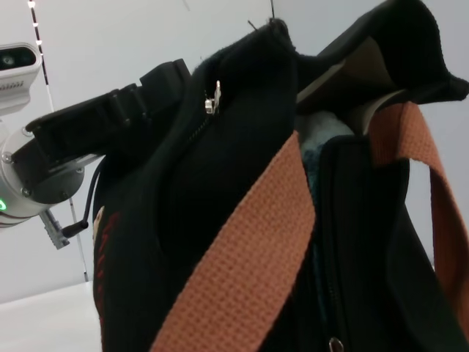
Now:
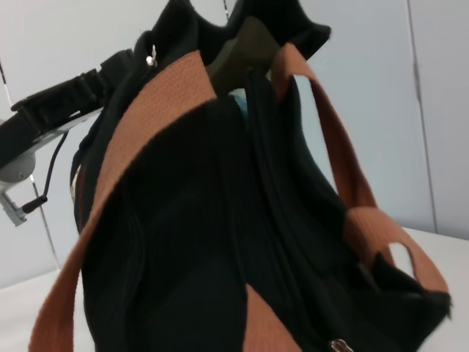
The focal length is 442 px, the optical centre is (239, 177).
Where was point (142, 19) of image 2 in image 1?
[191, 33]
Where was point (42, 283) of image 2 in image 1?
[70, 296]
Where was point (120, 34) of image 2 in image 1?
[168, 47]
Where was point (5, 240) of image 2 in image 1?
[37, 248]
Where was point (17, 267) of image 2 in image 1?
[47, 277]
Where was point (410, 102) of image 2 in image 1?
out of view
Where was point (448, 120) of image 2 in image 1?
out of view
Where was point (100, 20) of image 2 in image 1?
[149, 32]
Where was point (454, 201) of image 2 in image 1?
out of view
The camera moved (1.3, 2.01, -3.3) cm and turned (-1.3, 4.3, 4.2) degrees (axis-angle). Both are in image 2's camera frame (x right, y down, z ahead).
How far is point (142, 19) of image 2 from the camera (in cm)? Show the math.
Same point in image 1: (191, 33)
Lens distortion: small
With the camera's turn undone = (191, 33) rotated by (1.3, -4.3, -4.2) degrees = (146, 25)
Disparity in y = 25 − 19 = 6 px, too small to triangulate
Depth by eye ≈ 75.6 cm
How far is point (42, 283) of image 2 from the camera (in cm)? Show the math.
Same point in image 1: (70, 296)
Lens distortion: small
With the camera's turn undone = (70, 296) rotated by (1.3, -4.3, -4.2) degrees = (41, 302)
Disparity in y = 302 − 283 = 19 px
Pixels from centre = 302 − 177 = 125 px
Depth = (focal length × move down − pixels from centre × move ahead) / disparity = (442 × 2.01 − 125 × (-3.3)) / 19 = (888.42 − (-412.5)) / 19 = 1300.92 / 19 = 68.5 cm
